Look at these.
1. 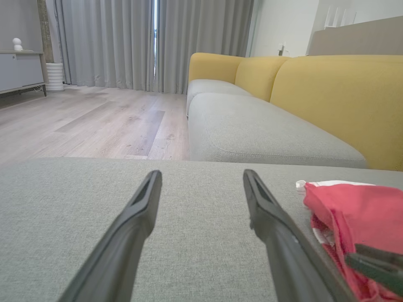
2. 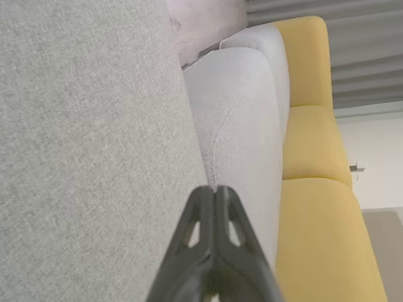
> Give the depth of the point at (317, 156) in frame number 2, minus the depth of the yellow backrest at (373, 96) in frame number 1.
113.7 centimeters.
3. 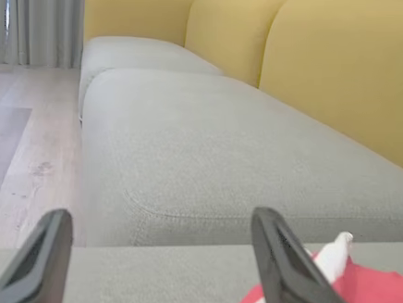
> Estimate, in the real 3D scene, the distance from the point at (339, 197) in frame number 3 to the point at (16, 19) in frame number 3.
321.1 centimeters.
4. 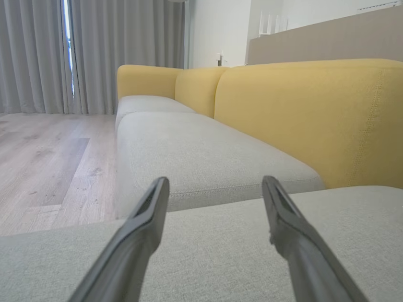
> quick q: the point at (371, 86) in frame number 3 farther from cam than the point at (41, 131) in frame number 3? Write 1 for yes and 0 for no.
0
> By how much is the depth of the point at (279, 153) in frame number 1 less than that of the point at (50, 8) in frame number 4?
222.8 centimeters.
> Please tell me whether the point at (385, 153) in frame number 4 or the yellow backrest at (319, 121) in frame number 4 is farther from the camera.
The yellow backrest at (319, 121) in frame number 4.
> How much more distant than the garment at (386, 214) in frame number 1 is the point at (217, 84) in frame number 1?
198.9 centimeters.
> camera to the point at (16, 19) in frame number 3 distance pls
327.9 centimeters.
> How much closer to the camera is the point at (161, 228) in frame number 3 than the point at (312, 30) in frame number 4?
61.4 centimeters.
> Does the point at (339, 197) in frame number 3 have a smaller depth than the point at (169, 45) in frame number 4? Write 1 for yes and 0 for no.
1
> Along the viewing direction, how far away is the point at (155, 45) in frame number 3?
232.2 centimeters.
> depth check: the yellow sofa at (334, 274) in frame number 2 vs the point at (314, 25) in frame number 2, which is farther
The point at (314, 25) in frame number 2.
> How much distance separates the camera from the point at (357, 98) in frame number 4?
63.8 centimeters.
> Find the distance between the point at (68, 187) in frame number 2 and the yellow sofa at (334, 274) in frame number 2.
109.3 centimeters.
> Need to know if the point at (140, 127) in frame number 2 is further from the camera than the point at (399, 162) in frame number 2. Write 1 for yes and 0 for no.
0
